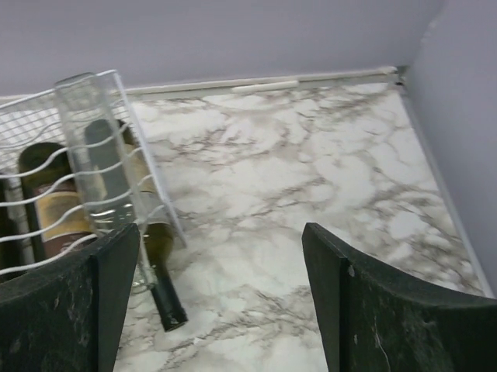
What distance is the wine bottle seen at x=158, y=236 from the robot's fingertips?
Answer:
Approx. 27 cm.
